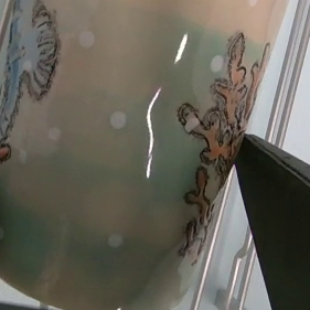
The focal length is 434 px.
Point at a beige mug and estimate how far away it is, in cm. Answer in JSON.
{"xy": [142, 28], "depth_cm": 10.6}
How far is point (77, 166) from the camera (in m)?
0.112
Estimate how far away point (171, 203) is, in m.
0.118
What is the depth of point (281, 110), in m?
0.263
